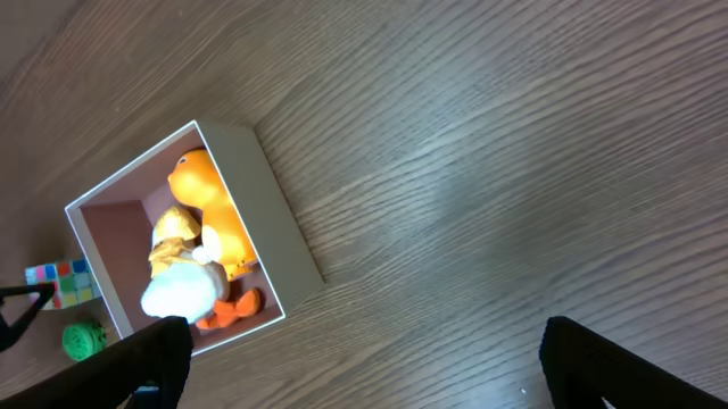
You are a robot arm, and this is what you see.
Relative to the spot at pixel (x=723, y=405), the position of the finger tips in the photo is higher.
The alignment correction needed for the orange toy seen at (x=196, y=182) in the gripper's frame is 6.4 inches to the left and 2.4 inches down.
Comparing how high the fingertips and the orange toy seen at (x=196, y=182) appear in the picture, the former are lower.
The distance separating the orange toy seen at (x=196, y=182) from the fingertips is 12.5 inches.
